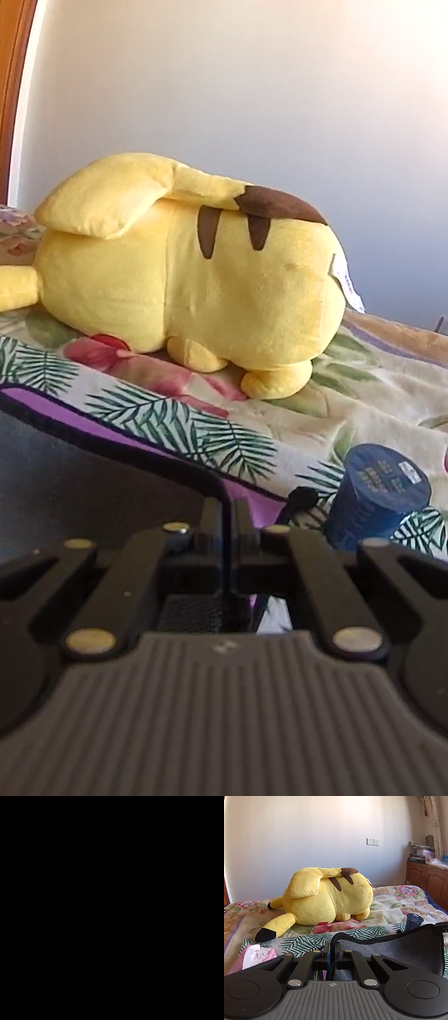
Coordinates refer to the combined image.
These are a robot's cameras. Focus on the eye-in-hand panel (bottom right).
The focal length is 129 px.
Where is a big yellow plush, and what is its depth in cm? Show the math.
Position in the image: (325, 899)
Edges: (303, 868), (316, 925)
Span in pixels = √((316 − 303)² + (925 − 868)²) = 58 px
Real span ≈ 22.4 cm
Depth = focal length × real span ÷ span in pixels = 129 × 22.4 ÷ 58 = 49.8 cm
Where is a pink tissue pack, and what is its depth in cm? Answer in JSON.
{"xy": [254, 956], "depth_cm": 22.5}
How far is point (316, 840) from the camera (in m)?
1.220
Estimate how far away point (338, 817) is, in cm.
113.1
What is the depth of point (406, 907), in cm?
63.2
